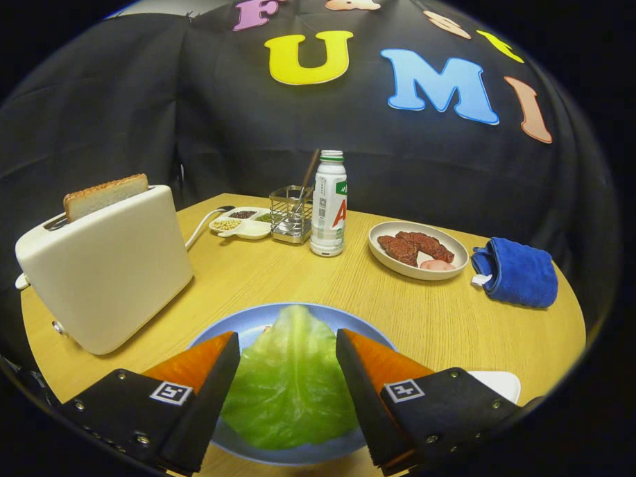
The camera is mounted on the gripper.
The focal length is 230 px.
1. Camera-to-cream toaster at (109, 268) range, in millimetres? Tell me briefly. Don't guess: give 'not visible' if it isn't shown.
I'd estimate 155 mm.
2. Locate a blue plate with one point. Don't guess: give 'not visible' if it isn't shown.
(252, 319)
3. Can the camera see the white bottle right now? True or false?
True.
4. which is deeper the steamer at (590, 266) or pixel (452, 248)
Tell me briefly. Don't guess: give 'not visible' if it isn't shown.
not visible
